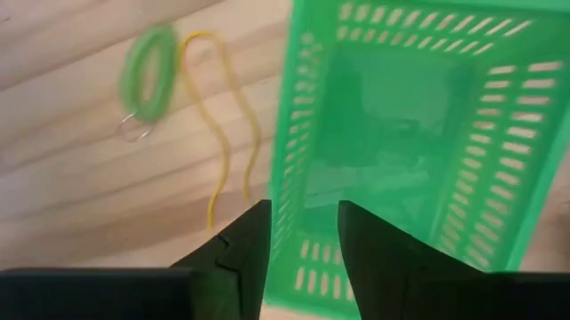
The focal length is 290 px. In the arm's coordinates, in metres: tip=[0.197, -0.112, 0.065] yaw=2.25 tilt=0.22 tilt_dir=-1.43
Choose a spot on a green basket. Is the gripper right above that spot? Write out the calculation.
Green basket: at (424, 124)
Spot straight below the gripper: (322, 161)
Offset right in the picture ≈ 0.059 m
Offset up in the picture ≈ 0.025 m
Picture right, in the arm's axes = (cos(yaw), sin(yaw)) = (cos(2.25), sin(2.25)) = (-0.628, 0.778)
Picture up, in the arm's axes = (-sin(yaw), cos(yaw)) = (-0.778, -0.628)
Move = offset right * picture right + offset up * picture up = 0.059 * (-0.628, 0.778) + 0.025 * (-0.778, -0.628) = (-0.057, 0.030) m
Goal = tip + move = (0.197, -0.112) + (-0.057, 0.030) = (0.140, -0.082) m
Length of the move = sqrt((-0.057)^2 + 0.030^2) = 0.064 m
Lined up (within 0.02 m)? 0.064 >= 0.02, so no
